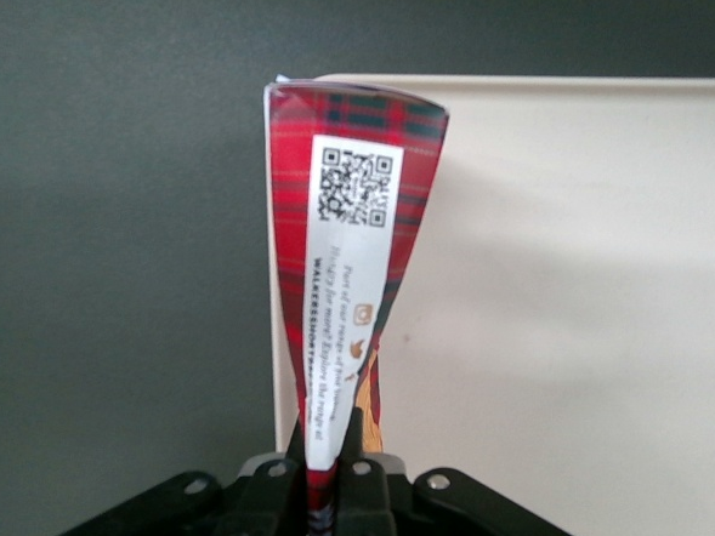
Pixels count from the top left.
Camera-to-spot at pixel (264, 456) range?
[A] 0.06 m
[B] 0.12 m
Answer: B
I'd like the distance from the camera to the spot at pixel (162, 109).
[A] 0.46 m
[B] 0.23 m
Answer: B
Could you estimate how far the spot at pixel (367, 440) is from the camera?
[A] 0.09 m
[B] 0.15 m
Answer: B
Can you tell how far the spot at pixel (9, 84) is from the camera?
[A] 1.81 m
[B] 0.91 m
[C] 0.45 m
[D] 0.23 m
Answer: D
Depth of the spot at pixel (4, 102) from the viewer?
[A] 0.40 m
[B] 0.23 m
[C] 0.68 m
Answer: B
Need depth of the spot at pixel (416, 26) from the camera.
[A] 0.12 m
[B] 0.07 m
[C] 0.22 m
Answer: C
